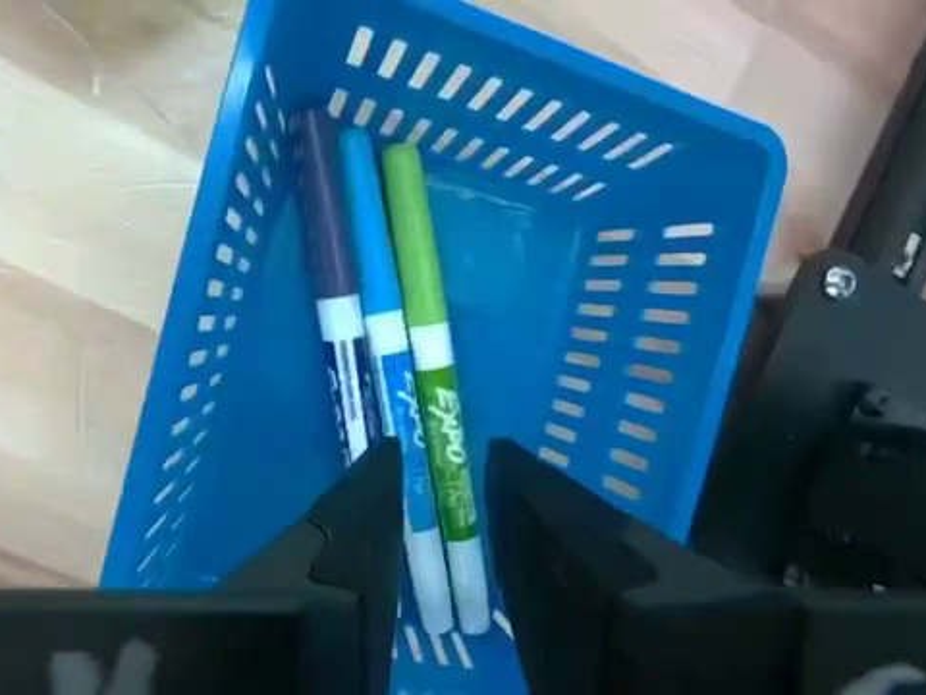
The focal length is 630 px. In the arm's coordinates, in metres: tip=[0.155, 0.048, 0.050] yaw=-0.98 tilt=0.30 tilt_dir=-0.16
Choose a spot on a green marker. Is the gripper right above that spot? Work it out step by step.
Green marker: at (427, 331)
Spot straight below the gripper: (382, 395)
Offset right in the image ≈ 0.012 m
Offset up in the image ≈ 0.016 m
Image right, in the arm's axes = (cos(yaw), sin(yaw)) = (cos(-0.98), sin(-0.98)) = (0.557, -0.830)
Image up, in the arm's axes = (-sin(yaw), cos(yaw)) = (0.830, 0.557)
Move = offset right · image right + offset up · image up = 0.012 · (0.557, -0.830) + 0.016 · (0.830, 0.557) = (0.020, -0.001) m
New position = tip + move = (0.155, 0.048) + (0.020, -0.001) = (0.175, 0.047) m
Length of the move = √(0.020² + (-0.001)²) = 0.02002 m
Lined up (within 0.02 m)? 0.02002 ≥ 0.02, so no
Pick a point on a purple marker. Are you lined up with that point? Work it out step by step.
Purple marker: at (330, 290)
Spot straight below the gripper: (382, 395)
Offset right in the image ≈ -0.012 m
Offset up in the image ≈ 0.026 m
Image right, in the arm's axes = (cos(yaw), sin(yaw)) = (cos(-0.98), sin(-0.98)) = (0.557, -0.830)
Image up, in the arm's axes = (-sin(yaw), cos(yaw)) = (0.830, 0.557)
Move = offset right · image right + offset up · image up = -0.012 · (0.557, -0.830) + 0.026 · (0.830, 0.557) = (0.015, 0.024) m
New position = tip + move = (0.155, 0.048) + (0.015, 0.024) = (0.170, 0.072) m
Length of the move = √(0.015² + 0.024²) = 0.028 m
Lined up (within 0.02 m)? 0.028 ≥ 0.02, so no
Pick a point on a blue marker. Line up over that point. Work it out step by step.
Blue marker: at (381, 348)
Spot straight below the gripper: (382, 395)
Offset right in the image ≈ 0.000 m
Offset up in the image ≈ 0.012 m
Image right, in the arm's axes = (cos(yaw), sin(yaw)) = (cos(-0.98), sin(-0.98)) = (0.557, -0.830)
Image up, in the arm's axes = (-sin(yaw), cos(yaw)) = (0.830, 0.557)
Move = offset right · image right + offset up · image up = 0.000 · (0.557, -0.830) + 0.012 · (0.830, 0.557) = (0.010, 0.007) m
New position = tip + move = (0.155, 0.048) + (0.010, 0.007) = (0.165, 0.055) m
Length of the move = √(0.010² + 0.007²) = 0.012 m
Already lined up (within 0.02 m)? 0.012 < 0.02, so yes
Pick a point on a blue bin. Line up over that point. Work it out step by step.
Blue bin: at (668, 307)
Spot straight below the gripper: (382, 395)
Offset right in the image ≈ 0.065 m
Offset up in the image ≈ 0.023 m
Image right, in the arm's axes = (cos(yaw), sin(yaw)) = (cos(-0.98), sin(-0.98)) = (0.557, -0.830)
Image up, in the arm's axes = (-sin(yaw), cos(yaw)) = (0.830, 0.557)
Move = offset right · image right + offset up · image up = 0.065 · (0.557, -0.830) + 0.023 · (0.830, 0.557) = (0.055, -0.041) m
New position = tip + move = (0.155, 0.048) + (0.055, -0.041) = (0.210, 0.007) m
Length of the move = √(0.055² + (-0.041)²) = 0.069 m
Already lined up (within 0.02 m)? 0.069 ≥ 0.02, so no
